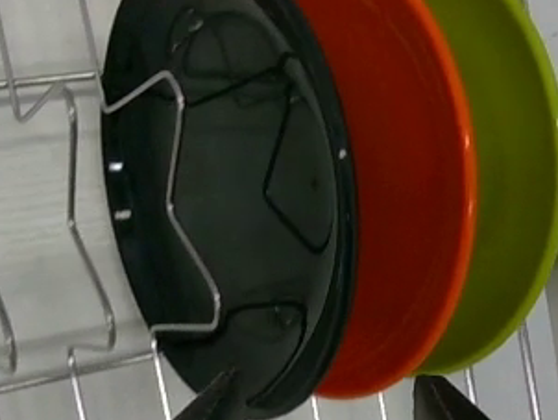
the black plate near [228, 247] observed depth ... 237 millimeters.
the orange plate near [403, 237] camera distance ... 214 millimeters.
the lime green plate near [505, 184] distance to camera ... 203 millimeters.
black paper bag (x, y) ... Not in view.
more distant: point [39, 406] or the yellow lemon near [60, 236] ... Not in view.
